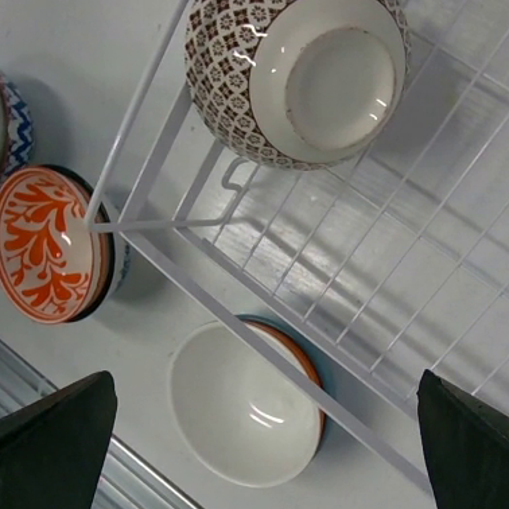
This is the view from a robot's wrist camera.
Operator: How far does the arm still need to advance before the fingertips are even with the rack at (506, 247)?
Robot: 6.2in
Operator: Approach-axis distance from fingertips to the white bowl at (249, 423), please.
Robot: 4.4in
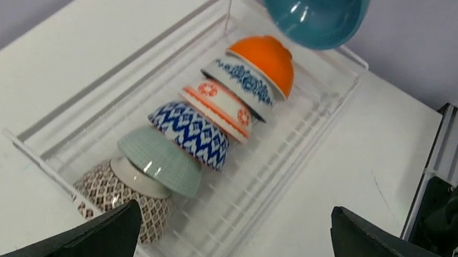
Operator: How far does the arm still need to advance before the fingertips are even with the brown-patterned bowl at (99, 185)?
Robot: 4.8in
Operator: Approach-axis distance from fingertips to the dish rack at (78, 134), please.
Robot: 9.6in
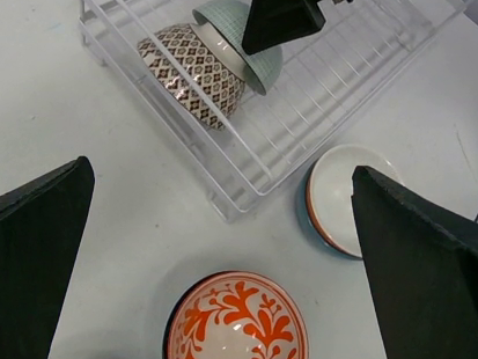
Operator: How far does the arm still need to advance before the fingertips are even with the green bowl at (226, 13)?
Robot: 10.2in
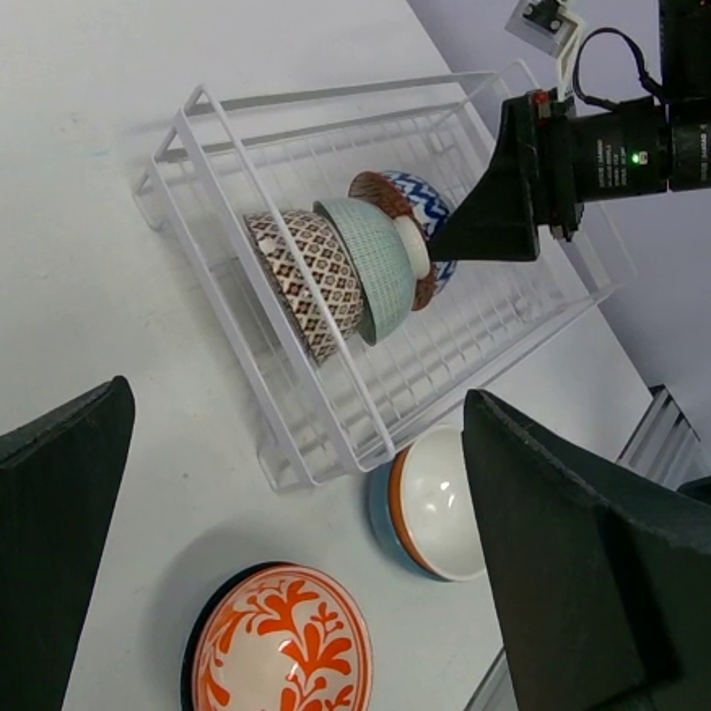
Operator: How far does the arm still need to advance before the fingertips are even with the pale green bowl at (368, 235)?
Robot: 9.3in
